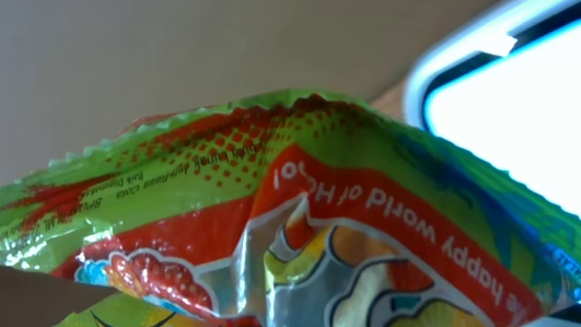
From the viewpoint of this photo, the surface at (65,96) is 24.5 cm away.
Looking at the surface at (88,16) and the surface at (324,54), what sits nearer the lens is the surface at (88,16).
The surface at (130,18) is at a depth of 17.5 cm.
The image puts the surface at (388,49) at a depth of 22.7 cm.
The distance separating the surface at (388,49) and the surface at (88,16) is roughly 17.1 cm.
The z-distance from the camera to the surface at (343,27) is 19.9 cm.
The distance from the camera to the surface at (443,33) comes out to 21.2 cm.
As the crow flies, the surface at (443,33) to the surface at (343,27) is 6.6 cm.
